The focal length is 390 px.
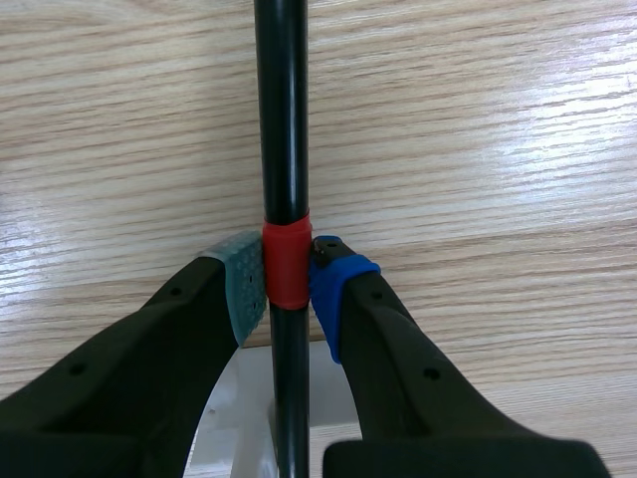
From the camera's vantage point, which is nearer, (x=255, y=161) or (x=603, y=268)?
(x=255, y=161)

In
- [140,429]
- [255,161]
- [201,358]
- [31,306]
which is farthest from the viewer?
[31,306]

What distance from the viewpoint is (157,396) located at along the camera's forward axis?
7.2 cm

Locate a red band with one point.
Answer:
[287, 263]

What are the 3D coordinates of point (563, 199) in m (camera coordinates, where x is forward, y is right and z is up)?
(0.134, 0.083, 0.013)

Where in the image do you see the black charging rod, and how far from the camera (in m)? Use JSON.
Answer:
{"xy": [281, 119], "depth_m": 0.093}

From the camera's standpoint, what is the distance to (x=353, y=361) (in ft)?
0.296

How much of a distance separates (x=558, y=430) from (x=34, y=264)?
0.252 meters

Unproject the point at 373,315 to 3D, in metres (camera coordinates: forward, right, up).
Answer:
(0.078, 0.010, -0.016)

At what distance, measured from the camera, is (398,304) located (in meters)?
0.084

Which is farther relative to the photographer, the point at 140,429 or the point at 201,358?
the point at 201,358

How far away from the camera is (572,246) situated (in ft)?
0.472

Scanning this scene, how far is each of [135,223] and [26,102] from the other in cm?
4.6

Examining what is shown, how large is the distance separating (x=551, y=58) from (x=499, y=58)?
0.051ft

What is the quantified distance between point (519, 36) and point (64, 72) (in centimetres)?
12.8

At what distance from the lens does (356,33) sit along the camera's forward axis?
0.106 meters

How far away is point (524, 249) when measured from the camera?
144 millimetres

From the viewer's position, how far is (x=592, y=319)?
0.534ft

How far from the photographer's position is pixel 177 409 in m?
0.079
